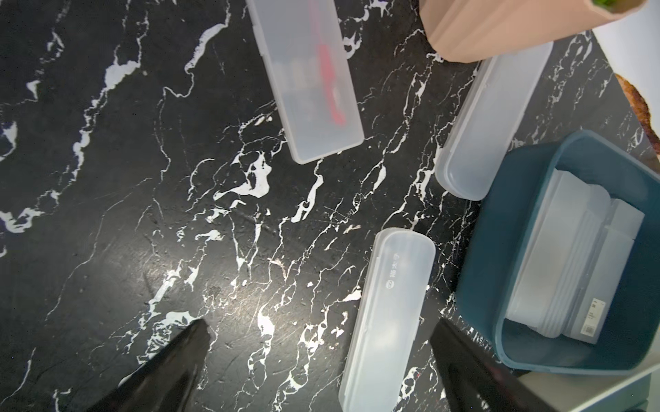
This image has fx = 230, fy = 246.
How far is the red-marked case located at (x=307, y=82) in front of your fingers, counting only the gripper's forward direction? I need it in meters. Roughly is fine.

approximately 0.15 m

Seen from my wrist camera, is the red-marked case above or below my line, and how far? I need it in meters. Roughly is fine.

up by 0.08 m

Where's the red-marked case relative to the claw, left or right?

left

